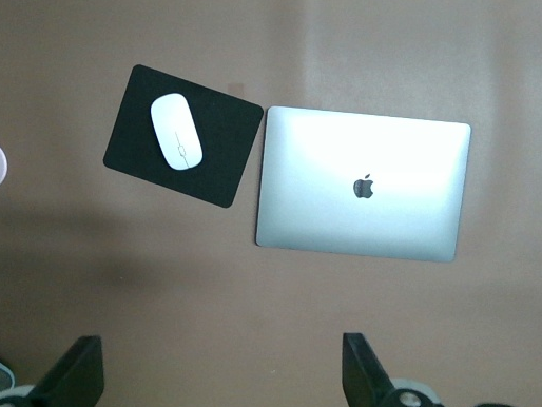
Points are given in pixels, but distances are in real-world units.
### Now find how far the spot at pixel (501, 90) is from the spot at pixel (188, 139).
18.5 inches

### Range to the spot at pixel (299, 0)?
23.3 inches

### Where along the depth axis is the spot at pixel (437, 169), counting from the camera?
24.4 inches

